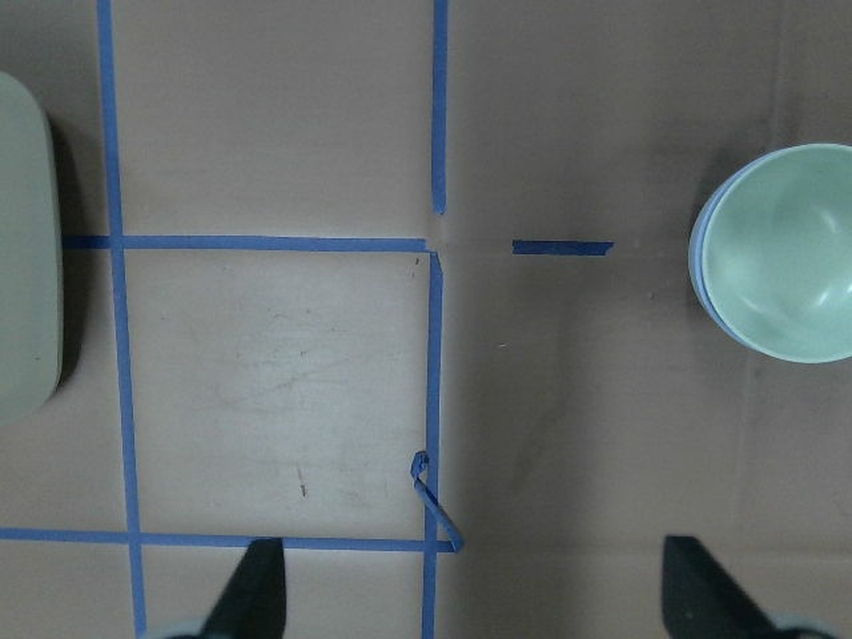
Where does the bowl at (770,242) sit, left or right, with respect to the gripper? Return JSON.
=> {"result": "right"}
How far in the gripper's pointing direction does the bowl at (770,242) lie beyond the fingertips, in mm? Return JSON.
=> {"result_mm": 292}
